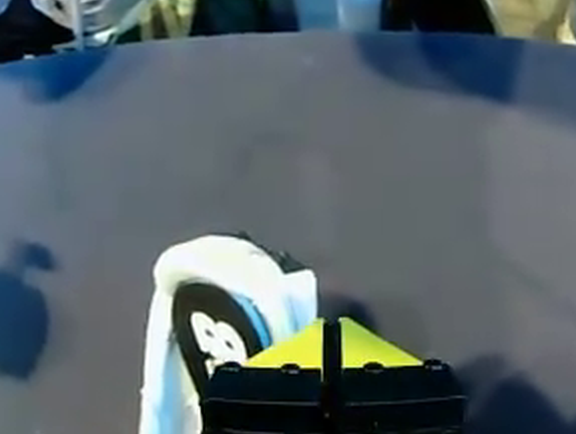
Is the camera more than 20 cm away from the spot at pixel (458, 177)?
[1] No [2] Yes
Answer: [2]
